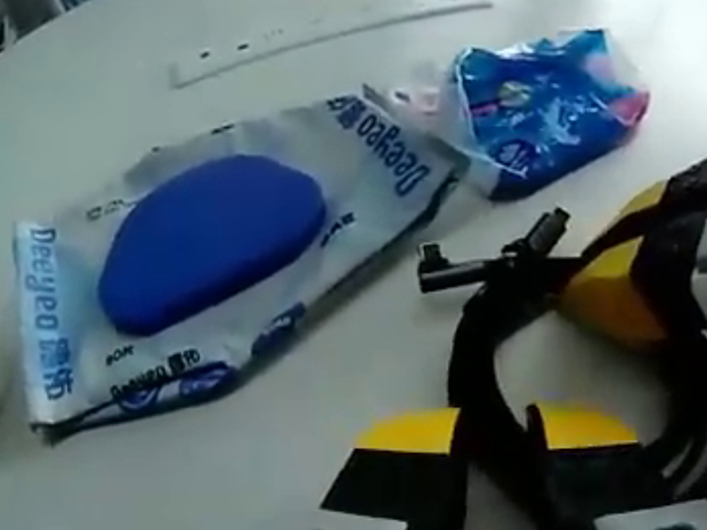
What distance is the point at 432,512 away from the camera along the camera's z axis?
0.068m

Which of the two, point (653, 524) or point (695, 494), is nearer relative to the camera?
point (653, 524)

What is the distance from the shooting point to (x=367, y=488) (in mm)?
76

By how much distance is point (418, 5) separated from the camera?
34.1 cm

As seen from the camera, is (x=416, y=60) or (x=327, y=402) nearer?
(x=327, y=402)

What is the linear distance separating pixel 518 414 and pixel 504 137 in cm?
13.0

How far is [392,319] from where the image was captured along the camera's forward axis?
15.8 centimetres

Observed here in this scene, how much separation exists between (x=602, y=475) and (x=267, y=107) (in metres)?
0.255

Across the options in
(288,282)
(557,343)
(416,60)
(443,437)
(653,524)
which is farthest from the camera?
(416,60)

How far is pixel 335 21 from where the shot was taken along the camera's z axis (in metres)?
0.331

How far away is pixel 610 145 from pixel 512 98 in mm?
61

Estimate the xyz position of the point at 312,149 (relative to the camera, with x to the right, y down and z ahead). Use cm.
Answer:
(-2.1, -5.5, 20.5)

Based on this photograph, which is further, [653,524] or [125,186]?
[125,186]

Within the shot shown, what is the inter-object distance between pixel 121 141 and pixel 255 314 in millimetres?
188

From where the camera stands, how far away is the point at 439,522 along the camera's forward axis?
0.215 ft

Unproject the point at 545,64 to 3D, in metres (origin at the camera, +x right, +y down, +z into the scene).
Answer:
(0.106, -0.117, 0.211)

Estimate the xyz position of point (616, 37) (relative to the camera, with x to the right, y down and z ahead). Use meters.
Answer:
(0.223, -0.205, 0.292)

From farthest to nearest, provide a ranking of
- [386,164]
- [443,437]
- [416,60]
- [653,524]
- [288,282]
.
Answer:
[416,60] > [386,164] > [288,282] > [443,437] > [653,524]

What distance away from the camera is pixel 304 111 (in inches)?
8.72

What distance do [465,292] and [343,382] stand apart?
0.058 meters

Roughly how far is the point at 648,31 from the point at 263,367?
439mm

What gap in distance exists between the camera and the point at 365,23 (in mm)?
322

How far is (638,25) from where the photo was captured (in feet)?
1.022
